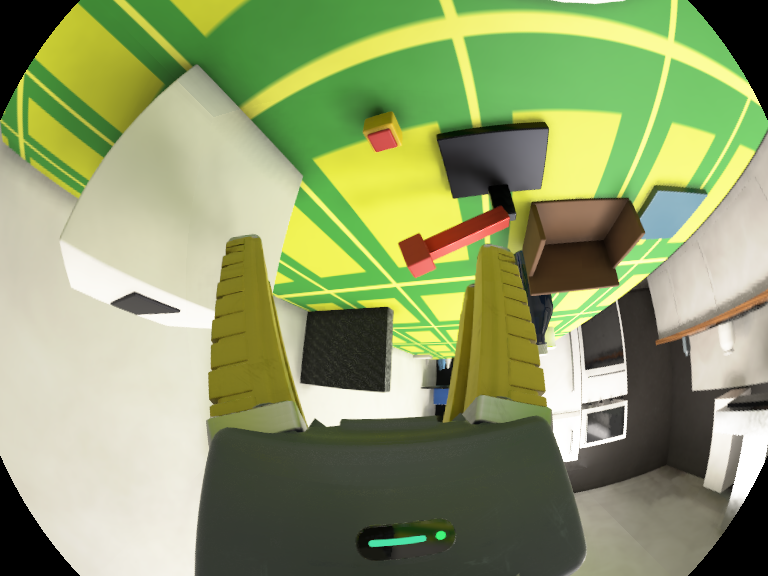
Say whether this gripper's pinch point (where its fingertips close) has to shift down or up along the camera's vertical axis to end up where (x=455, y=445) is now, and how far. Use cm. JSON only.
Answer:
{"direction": "down", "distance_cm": 4.7}

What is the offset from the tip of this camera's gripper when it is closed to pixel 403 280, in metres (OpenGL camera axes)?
(0.050, 0.005, -0.405)

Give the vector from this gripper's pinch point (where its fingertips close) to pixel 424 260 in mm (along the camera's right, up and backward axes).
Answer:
(45, 14, -87)

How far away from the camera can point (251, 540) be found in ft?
0.084

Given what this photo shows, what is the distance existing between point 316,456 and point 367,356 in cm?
68.8

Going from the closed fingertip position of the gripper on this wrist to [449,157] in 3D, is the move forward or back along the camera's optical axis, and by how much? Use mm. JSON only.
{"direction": "forward", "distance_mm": 73}

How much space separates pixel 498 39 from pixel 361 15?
100 mm

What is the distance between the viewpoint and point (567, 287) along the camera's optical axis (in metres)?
0.321

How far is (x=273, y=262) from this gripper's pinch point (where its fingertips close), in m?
0.119

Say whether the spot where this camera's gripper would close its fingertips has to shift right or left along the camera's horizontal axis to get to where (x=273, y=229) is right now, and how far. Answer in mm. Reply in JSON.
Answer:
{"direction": "left", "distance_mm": 97}

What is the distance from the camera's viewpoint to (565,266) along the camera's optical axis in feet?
1.088

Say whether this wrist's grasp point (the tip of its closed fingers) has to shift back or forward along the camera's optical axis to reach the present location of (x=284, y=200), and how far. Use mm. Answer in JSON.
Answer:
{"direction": "forward", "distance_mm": 88}

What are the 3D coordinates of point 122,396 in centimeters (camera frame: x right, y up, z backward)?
(-54.7, -22.7, -28.5)

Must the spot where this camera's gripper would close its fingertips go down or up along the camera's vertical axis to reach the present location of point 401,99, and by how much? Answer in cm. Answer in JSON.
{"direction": "up", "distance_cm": 14.8}

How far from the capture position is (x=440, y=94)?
0.164 m

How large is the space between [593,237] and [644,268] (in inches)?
12.08

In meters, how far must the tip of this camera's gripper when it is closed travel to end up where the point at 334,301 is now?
0.595

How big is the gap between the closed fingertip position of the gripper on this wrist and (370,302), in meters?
0.572

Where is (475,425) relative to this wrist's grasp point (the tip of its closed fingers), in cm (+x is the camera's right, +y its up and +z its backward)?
(3.0, -4.7, 9.2)

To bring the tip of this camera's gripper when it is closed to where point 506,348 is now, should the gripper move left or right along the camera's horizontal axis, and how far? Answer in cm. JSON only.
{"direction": "right", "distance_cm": 4.9}
